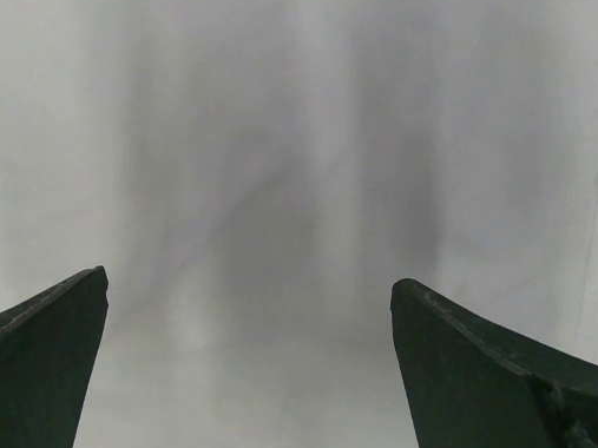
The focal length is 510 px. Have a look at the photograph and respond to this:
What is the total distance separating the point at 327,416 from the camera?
18.2 centimetres

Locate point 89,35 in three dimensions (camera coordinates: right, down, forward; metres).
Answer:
(-0.070, -0.063, 0.166)

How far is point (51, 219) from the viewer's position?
0.177m

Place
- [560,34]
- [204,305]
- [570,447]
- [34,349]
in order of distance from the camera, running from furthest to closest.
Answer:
[204,305] → [560,34] → [34,349] → [570,447]

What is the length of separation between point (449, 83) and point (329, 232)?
0.059m

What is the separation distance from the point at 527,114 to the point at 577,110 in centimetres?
1.4

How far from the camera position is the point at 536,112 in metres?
0.159

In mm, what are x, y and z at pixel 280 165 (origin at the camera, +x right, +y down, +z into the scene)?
(-7, -19, 168)

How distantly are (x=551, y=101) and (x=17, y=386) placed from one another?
0.159 metres

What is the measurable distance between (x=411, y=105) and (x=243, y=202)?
62 millimetres

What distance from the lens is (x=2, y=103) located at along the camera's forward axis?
0.563ft

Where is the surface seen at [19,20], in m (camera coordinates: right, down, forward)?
(-0.096, -0.070, 0.167)

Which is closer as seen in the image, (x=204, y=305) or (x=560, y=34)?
(x=560, y=34)

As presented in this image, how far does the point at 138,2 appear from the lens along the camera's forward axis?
0.534ft

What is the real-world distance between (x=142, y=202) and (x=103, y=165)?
0.019 metres

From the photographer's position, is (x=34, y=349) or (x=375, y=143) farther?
(x=375, y=143)

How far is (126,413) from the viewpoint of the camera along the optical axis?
18.8 cm

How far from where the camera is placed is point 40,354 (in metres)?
0.101

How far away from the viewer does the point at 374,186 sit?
0.547 ft

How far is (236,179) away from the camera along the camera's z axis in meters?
0.170

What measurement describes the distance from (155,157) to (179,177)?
1.1 centimetres

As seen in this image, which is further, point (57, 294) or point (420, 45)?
point (420, 45)

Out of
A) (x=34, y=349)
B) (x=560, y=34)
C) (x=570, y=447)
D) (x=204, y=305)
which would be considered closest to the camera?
(x=570, y=447)
